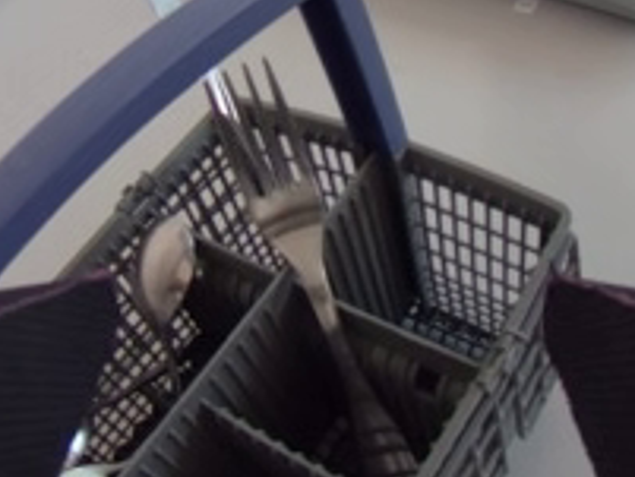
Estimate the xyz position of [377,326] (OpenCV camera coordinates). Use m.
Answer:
(0.018, 0.028, 0.221)

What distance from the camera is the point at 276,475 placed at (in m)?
0.254

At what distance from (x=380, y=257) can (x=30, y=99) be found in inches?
14.61

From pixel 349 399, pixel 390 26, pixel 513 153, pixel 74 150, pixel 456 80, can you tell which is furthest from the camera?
pixel 390 26

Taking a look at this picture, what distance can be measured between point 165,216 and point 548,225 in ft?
0.456

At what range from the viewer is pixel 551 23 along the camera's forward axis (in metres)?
0.446

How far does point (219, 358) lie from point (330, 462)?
0.343 feet

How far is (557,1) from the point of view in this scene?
1.504 ft

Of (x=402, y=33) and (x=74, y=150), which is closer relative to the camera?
(x=74, y=150)

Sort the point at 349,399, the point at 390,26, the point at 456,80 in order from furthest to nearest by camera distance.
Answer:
1. the point at 390,26
2. the point at 456,80
3. the point at 349,399

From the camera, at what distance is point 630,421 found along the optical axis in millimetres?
81

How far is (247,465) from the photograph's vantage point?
253mm

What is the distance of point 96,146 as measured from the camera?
0.141 metres

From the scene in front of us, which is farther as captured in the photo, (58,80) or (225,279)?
(58,80)

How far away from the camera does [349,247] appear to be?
0.254 meters

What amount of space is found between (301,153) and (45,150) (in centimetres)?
13.8

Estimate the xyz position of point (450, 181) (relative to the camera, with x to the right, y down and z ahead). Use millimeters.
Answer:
(46, -19, 247)

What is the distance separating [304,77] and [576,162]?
18.9 cm

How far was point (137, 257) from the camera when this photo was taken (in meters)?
0.259

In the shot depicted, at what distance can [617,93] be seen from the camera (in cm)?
39.6

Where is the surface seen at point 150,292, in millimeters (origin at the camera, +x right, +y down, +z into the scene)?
(-60, 21, 256)

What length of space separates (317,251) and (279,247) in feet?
0.040

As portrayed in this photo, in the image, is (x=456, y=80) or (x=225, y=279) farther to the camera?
(x=456, y=80)
